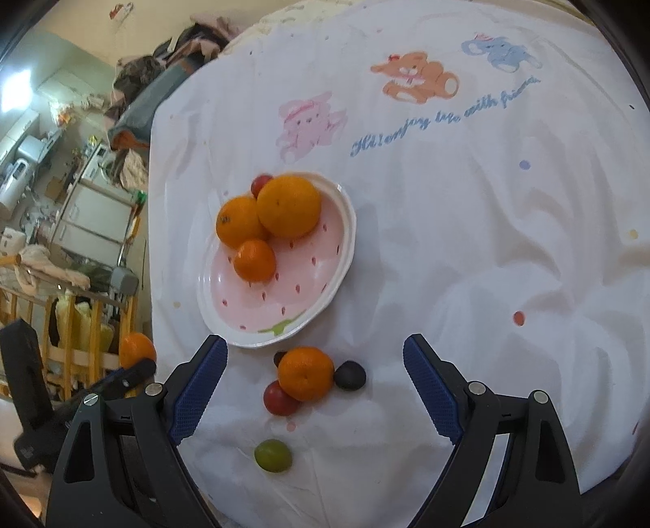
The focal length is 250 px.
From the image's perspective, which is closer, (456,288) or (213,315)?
(456,288)

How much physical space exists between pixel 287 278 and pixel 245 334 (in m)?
0.069

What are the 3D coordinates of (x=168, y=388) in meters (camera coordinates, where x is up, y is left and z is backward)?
(-0.042, 0.052, -0.071)

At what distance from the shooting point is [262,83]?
390mm

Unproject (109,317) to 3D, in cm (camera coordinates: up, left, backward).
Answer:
(-40.6, 177.0, -159.7)

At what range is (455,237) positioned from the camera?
0.173 metres

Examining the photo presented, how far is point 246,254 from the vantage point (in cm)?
23.7

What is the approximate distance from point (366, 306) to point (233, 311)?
0.475 ft

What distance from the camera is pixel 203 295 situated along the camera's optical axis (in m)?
0.269

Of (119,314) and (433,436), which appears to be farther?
(119,314)

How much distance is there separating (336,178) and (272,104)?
0.243 metres

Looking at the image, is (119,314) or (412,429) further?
(119,314)

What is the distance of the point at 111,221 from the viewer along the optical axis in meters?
1.902

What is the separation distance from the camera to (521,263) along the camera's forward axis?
13.9cm

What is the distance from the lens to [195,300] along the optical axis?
292 mm

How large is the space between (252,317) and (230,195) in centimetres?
18.6

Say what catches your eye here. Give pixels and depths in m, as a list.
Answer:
- white printed tablecloth [467,252]: 0.165 m
- red fruit [278,400]: 0.186 m
- small mandarin [306,373]: 0.175 m
- green fruit [273,456]: 0.163 m
- dark fruit [349,376]: 0.174 m

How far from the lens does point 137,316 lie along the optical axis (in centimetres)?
142.9
